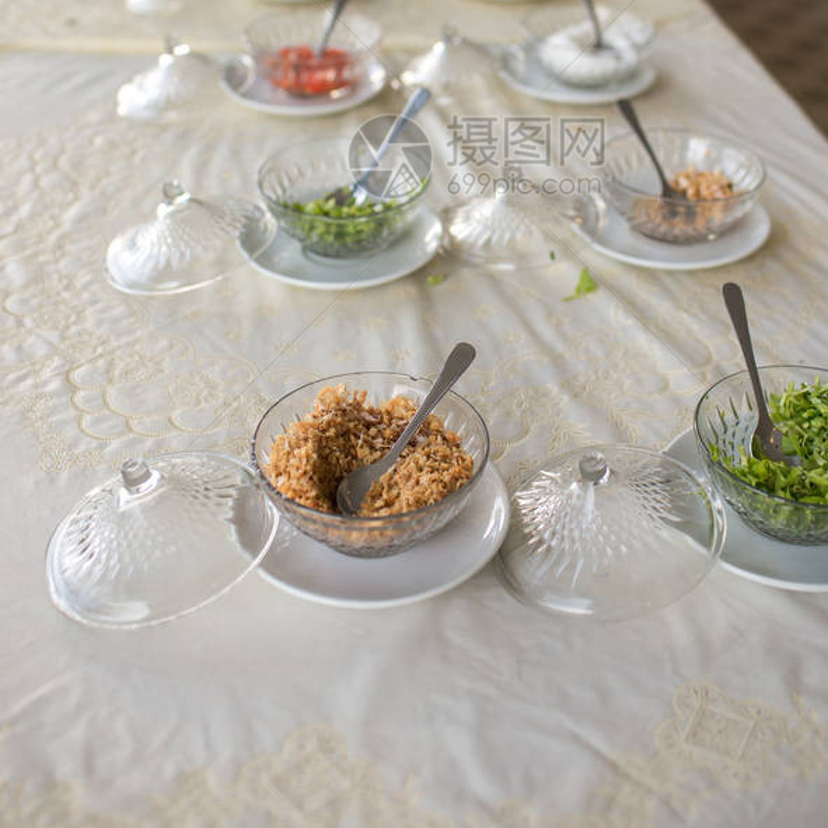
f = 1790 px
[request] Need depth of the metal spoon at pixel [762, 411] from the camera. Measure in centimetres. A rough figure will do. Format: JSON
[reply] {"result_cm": 112}
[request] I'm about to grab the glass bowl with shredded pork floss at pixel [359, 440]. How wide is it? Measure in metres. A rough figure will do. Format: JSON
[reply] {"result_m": 0.14}
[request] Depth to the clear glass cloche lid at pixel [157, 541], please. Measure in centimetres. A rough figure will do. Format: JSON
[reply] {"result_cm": 103}
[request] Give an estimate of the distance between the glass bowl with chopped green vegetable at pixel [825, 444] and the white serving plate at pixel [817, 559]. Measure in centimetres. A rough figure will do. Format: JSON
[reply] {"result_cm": 8}
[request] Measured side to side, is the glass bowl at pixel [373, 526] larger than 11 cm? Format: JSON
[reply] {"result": true}
